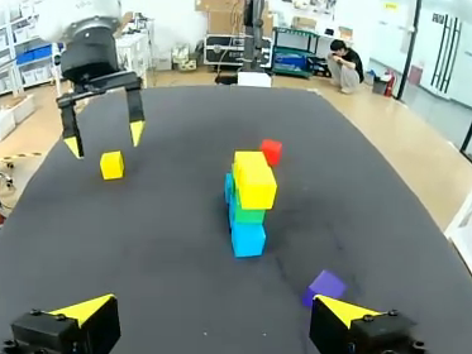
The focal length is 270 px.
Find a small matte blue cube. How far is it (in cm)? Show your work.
Location: (248, 237)
Opposite edges: (232, 240), (265, 240)
Apparent span = 265 - 232 = 33 px
Physical span ≈ 3.5 cm
Depth = focal length · physical span / apparent span = 270 · 3.5 / 33 = 28.6 cm
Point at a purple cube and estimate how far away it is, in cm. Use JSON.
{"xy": [327, 285], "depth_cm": 23.2}
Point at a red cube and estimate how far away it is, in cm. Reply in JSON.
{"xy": [271, 148], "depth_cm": 41.3}
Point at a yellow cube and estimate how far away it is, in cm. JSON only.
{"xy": [254, 177], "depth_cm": 25.1}
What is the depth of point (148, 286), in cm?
25.8
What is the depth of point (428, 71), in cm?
303.1
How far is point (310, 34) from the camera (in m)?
3.44
